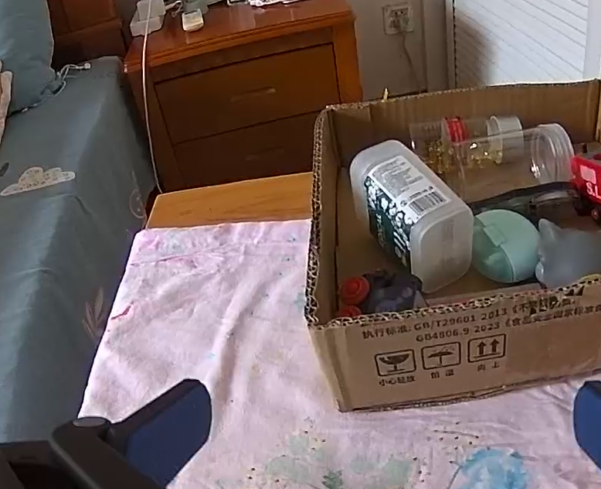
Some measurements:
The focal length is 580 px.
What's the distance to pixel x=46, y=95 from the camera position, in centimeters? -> I'd say 108.4cm.
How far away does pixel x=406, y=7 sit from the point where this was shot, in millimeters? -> About 1514mm.
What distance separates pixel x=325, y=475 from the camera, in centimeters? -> Looks like 29.4cm.
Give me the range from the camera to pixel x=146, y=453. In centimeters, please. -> Estimated at 11.0cm.
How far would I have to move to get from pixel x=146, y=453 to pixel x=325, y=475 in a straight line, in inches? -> My estimate is 8.1in.
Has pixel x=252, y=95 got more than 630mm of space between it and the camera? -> Yep
